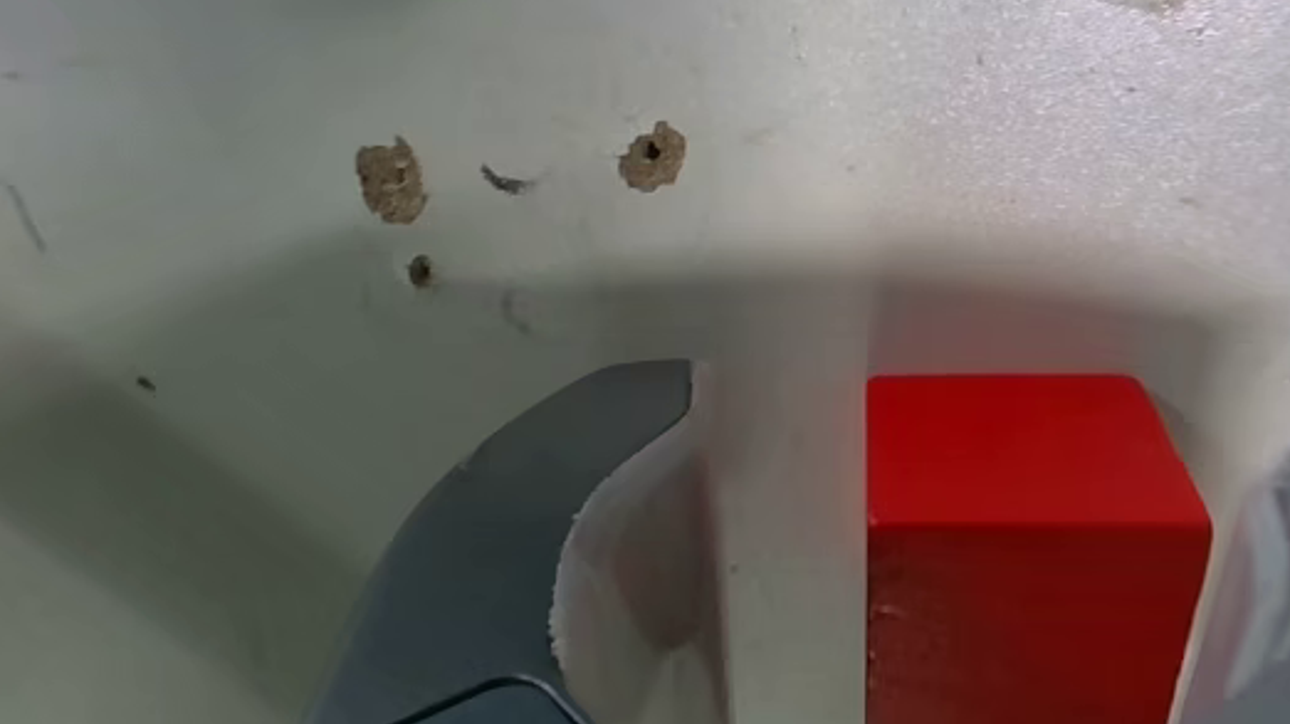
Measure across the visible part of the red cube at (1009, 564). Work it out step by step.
Actual span ~ 3.7 cm
Endpoints: (868, 564), (1204, 564)
Apparent span = 1204 - 868 = 336 px
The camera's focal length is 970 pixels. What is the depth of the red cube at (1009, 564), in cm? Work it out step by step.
Depth = focal length * actual span / apparent span = 970 * 3.7 / 336 = 10.7 cm
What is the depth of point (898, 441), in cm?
12.4
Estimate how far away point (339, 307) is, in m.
0.148
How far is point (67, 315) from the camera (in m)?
0.157
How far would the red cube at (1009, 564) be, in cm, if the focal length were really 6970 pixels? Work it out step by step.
Depth = focal length * actual span / apparent span = 6970 * 3.7 / 336 = 76.8 cm
